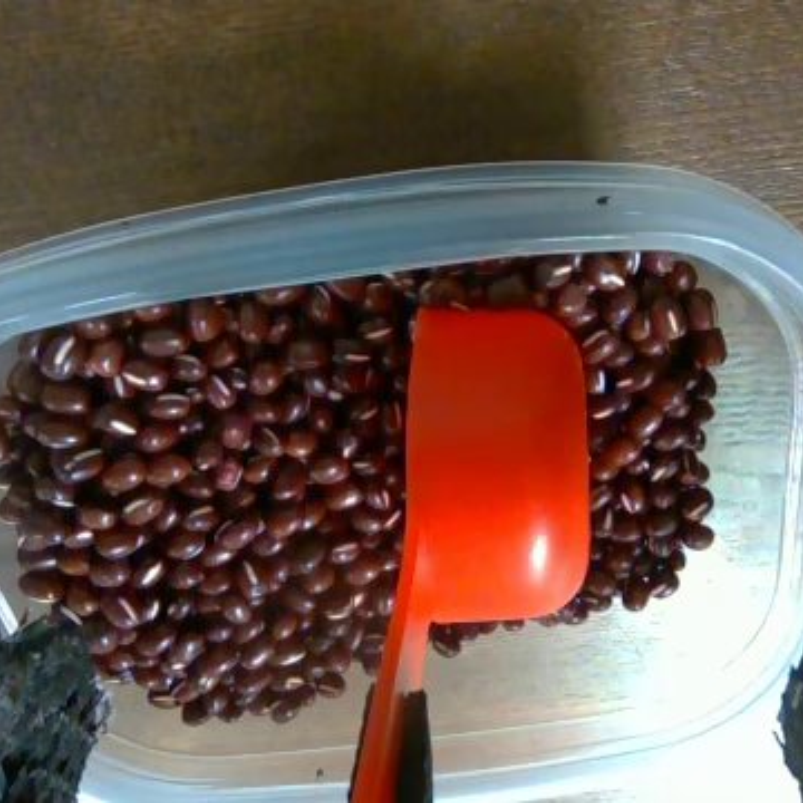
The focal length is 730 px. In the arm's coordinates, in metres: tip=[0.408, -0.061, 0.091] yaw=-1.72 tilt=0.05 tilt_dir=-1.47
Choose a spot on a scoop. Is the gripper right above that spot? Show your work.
Scoop: at (498, 498)
Where the gripper would land: (444, 573)
Gap right in the picture ≈ 0.009 m
Gap up in the picture ≈ 0.012 m
Picture right, in the arm's axes = (cos(yaw), sin(yaw)) = (cos(-1.72), sin(-1.72)) = (-0.149, -0.989)
Picture up, in the arm's axes = (-sin(yaw), cos(yaw)) = (0.989, -0.149)
Move = gap right · picture right + gap up · picture up = 0.009 · (-0.149, -0.989) + 0.012 · (0.989, -0.149) = (0.011, -0.011) m
New position = tip + move = (0.408, -0.061) + (0.011, -0.011) = (0.419, -0.072) m
Distance to move = √(0.011² + (-0.011)²) = 0.016 m
Lined up (within 0.02 m)? 0.016 < 0.02, so yes
